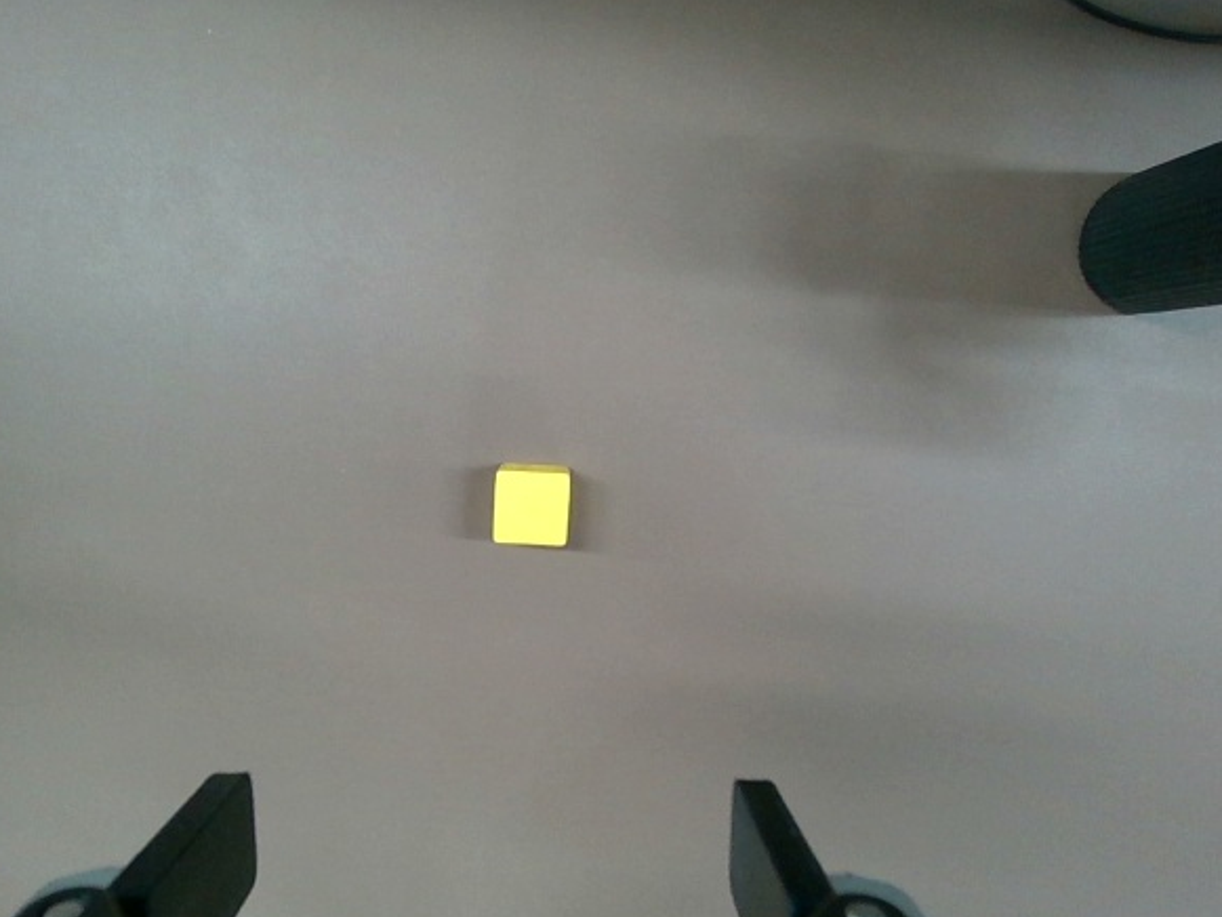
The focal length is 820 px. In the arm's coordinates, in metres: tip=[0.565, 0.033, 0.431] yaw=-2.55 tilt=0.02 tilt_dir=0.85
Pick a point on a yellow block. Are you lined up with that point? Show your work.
Yellow block: at (533, 495)
Spot straight below the gripper: (542, 523)
Error right in the image ~ -0.007 m
Error up in the image ~ 0.019 m
Image right, in the arm's axes = (cos(yaw), sin(yaw)) = (cos(-2.55), sin(-2.55)) = (-0.830, -0.558)
Image up, in the arm's axes = (-sin(yaw), cos(yaw)) = (0.558, -0.830)
Move = error right * image right + error up * image up = -0.007 * (-0.830, -0.558) + 0.019 * (0.558, -0.830) = (0.016, -0.012) m
New position = tip + move = (0.565, 0.033) + (0.016, -0.012) = (0.581, 0.021) m
Distance to move = sqrt(0.016**2 + (-0.012)**2) = 0.02000 m
Lined up (within 0.02 m)? 0.02000 >= 0.02, so no
